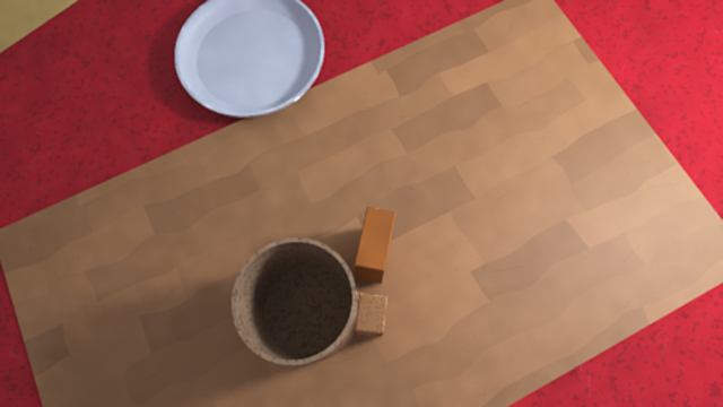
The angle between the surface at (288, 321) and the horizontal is 0°.
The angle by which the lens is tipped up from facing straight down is 17°.
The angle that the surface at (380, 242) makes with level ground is 0°.
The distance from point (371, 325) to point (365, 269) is 0.04m.
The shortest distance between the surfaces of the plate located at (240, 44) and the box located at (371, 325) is 0.19m.
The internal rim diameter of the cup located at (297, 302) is 0.08m.
